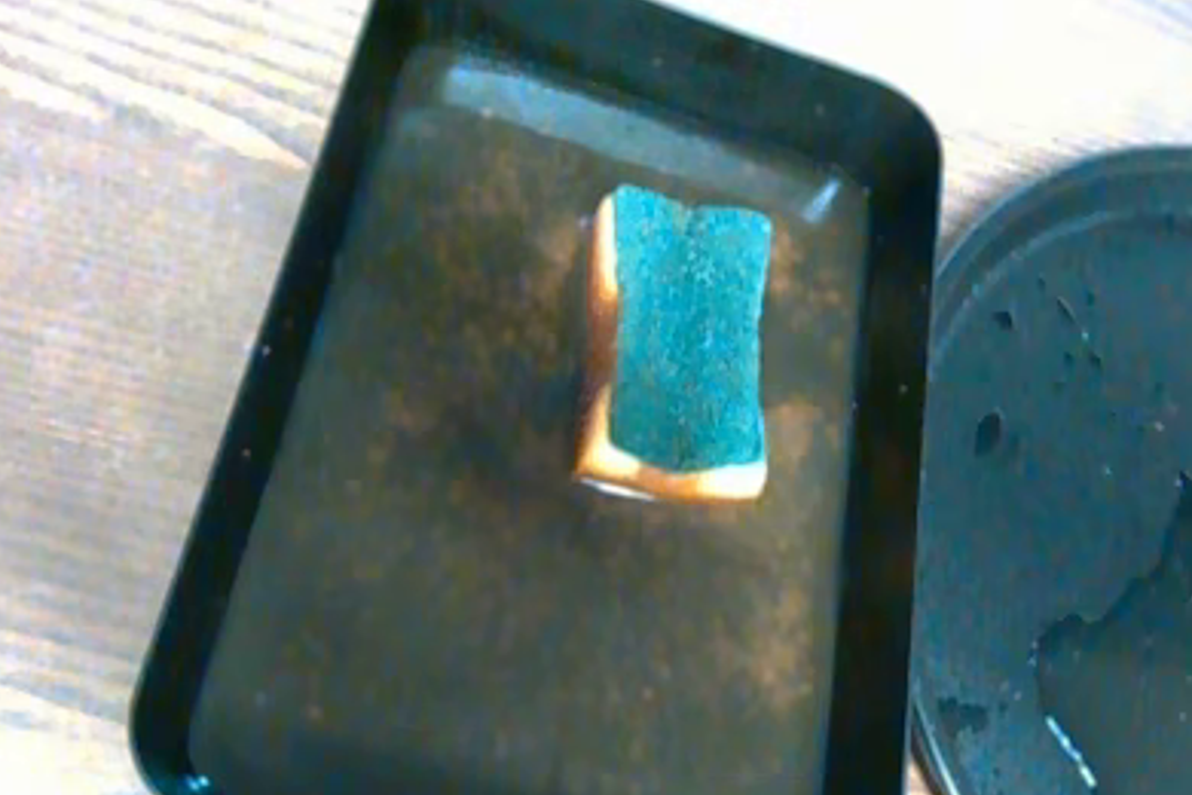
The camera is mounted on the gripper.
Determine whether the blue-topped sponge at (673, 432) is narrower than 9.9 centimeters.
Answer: Yes.
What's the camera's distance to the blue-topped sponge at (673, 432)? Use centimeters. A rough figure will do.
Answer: Roughly 28 centimeters.
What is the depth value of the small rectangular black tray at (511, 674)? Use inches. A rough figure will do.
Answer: Roughly 11 inches.
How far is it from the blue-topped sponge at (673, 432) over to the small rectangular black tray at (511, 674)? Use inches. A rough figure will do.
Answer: Roughly 3 inches.
